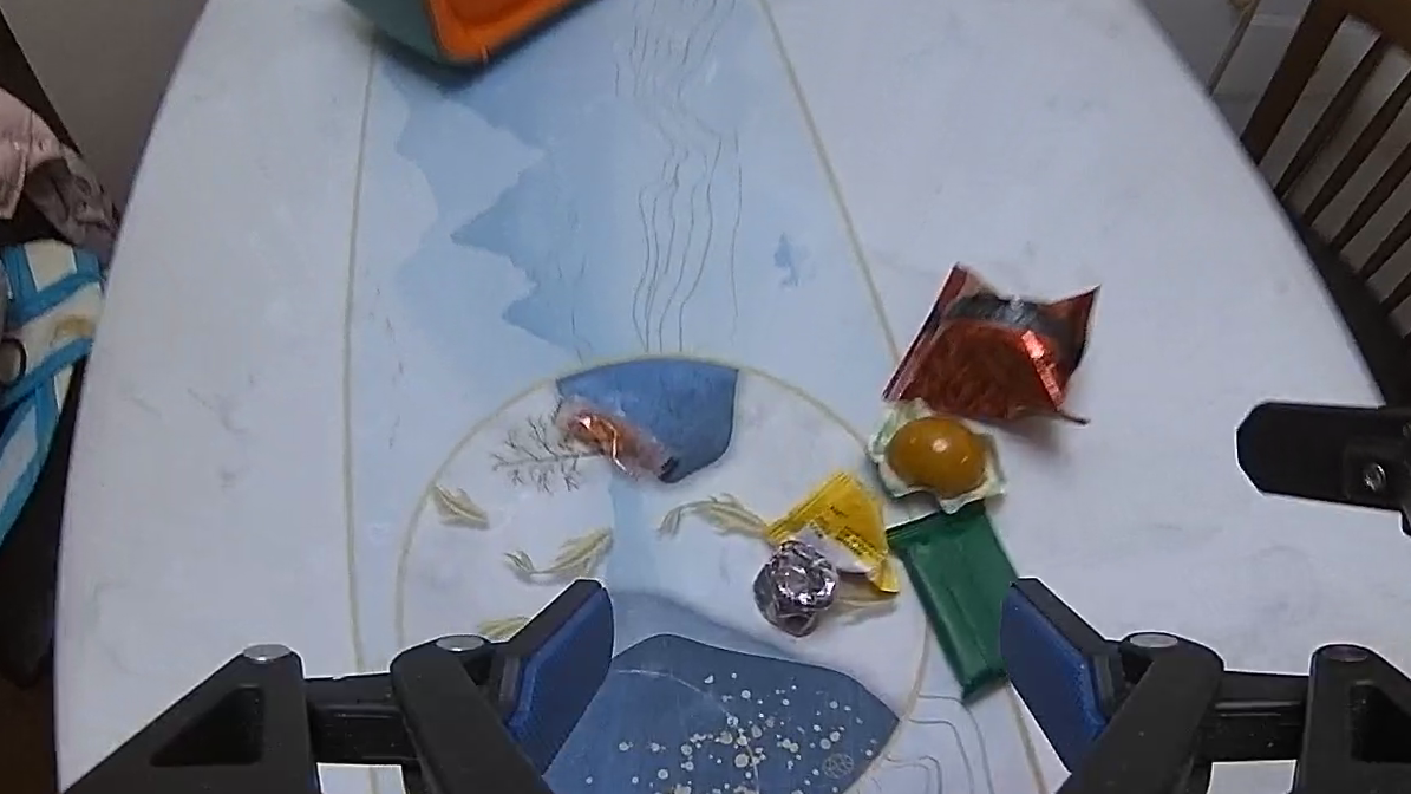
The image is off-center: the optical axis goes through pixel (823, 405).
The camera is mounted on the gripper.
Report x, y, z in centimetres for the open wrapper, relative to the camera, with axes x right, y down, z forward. 6.0, 3.2, 41.2
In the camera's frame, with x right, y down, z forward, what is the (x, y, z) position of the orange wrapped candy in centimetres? -9.4, 2.5, 41.8
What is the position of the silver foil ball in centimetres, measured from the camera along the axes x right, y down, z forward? -0.3, 8.7, 37.1
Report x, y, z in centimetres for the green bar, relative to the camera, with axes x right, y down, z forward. 7.0, 9.8, 39.5
